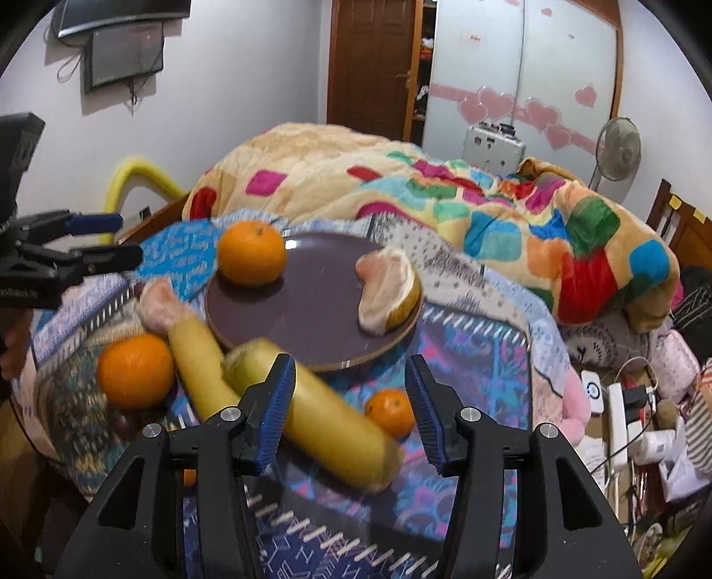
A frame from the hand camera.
Say whether the loose orange located at 134,370 sits closer to the lens than the peeled pomelo segment located at 387,299 does.
A) Yes B) No
A)
Depth reading at the point at 556,249?
A) 85.1 centimeters B) 42.1 centimeters
B)
The dark round plate located at 312,312: more than 50 centimeters from the lens or not?
A) Yes B) No
B)
Which one is deeper in the image, the point at 349,481 or the small orange located at 392,412?
A) the small orange located at 392,412 B) the point at 349,481
A)
